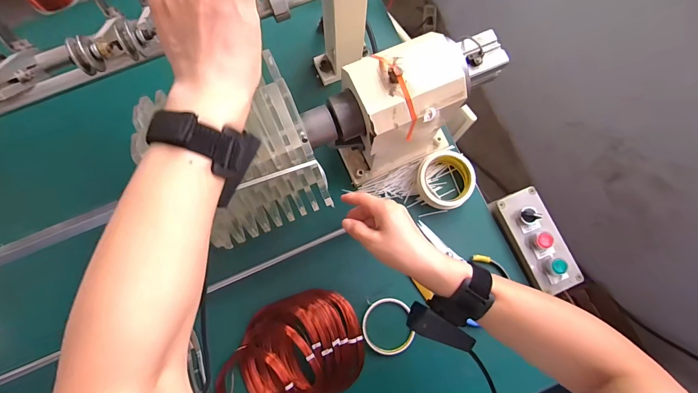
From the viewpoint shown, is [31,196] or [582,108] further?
[582,108]

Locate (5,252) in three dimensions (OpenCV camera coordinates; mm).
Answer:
(-487, 79, 486)

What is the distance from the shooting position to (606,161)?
1.09 meters

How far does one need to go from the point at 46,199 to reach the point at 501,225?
33.72 inches

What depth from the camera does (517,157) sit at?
4.989ft

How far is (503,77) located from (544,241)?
3.628 feet

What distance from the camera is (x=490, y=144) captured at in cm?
160.8

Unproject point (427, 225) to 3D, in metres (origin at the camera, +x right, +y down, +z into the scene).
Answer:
(0.137, 0.051, 0.599)

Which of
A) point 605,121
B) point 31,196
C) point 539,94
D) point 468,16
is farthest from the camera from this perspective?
point 468,16

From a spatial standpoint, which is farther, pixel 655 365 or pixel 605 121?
pixel 605 121

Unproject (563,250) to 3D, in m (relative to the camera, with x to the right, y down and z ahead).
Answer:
(0.361, 0.091, 0.577)

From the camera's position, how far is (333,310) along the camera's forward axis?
0.55 m

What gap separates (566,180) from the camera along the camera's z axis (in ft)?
4.32

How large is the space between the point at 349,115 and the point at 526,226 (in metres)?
0.38

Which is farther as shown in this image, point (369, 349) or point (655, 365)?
point (369, 349)

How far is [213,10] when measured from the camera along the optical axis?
0.23m

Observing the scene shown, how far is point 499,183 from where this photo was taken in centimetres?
163.8

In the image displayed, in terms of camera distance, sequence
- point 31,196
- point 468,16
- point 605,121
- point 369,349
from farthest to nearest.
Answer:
1. point 468,16
2. point 605,121
3. point 31,196
4. point 369,349

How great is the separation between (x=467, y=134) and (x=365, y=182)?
4.060 feet

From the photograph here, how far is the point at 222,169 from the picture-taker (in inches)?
9.56

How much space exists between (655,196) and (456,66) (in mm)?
932

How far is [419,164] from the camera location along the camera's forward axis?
0.60m

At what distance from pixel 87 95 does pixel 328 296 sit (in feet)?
1.97
